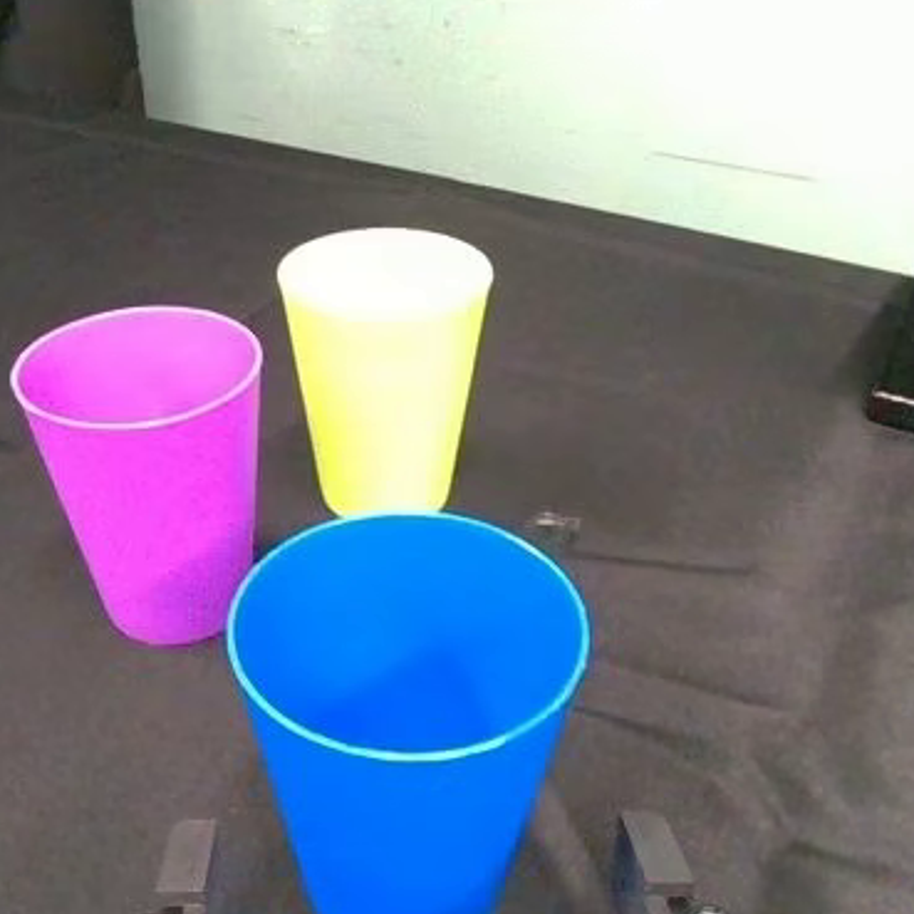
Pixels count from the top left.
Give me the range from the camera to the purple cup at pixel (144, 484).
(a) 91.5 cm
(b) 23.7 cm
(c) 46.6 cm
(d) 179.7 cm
(b)

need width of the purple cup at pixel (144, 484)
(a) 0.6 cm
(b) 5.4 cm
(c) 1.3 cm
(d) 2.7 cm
(b)

